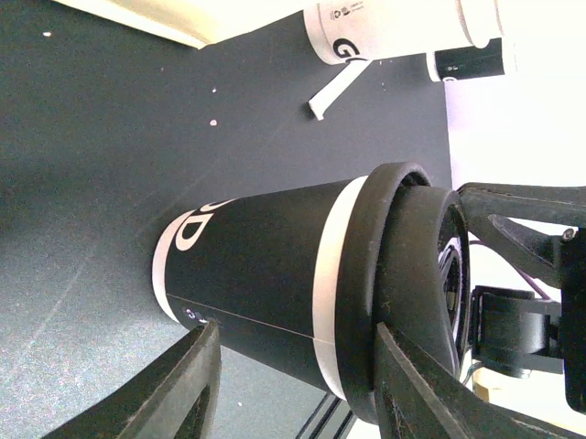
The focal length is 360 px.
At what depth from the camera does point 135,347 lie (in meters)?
0.159

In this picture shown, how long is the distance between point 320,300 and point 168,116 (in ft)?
0.400

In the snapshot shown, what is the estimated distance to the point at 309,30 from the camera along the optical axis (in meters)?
0.259

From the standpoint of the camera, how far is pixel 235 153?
207mm

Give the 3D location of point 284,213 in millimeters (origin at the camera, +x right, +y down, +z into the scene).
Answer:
(-3, -3, 119)

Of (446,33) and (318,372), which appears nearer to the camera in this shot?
(318,372)

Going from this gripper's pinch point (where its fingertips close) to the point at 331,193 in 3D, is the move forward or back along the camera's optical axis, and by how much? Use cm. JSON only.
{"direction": "forward", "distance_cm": 1.8}

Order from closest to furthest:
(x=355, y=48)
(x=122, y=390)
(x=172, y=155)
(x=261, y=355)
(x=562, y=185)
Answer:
(x=122, y=390) → (x=261, y=355) → (x=172, y=155) → (x=355, y=48) → (x=562, y=185)

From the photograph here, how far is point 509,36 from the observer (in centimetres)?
21.1

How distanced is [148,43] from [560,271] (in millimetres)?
204

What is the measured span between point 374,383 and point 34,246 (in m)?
0.123

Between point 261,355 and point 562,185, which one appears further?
point 562,185

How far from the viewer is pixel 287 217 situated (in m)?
0.117

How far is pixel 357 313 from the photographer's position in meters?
0.091

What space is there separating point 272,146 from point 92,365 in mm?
154

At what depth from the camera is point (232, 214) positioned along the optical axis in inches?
5.46

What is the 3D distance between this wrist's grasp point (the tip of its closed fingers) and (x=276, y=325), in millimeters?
14

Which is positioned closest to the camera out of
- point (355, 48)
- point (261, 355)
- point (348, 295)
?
point (348, 295)

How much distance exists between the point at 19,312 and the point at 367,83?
0.321 meters

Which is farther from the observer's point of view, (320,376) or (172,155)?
(172,155)

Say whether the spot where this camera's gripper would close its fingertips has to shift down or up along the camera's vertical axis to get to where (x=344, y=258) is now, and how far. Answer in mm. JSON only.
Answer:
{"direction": "up", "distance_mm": 23}

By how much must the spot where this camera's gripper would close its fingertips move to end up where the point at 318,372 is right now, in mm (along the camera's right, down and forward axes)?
(6, 10, 8)

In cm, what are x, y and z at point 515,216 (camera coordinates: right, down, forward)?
(7.8, -0.2, 12.5)

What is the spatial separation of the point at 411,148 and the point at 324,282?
39.2cm

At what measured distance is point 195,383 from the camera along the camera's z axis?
0.075m

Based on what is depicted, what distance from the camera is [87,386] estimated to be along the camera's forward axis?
0.142 meters

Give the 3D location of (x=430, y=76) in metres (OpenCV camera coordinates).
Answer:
(0.194, -0.207, 0.507)
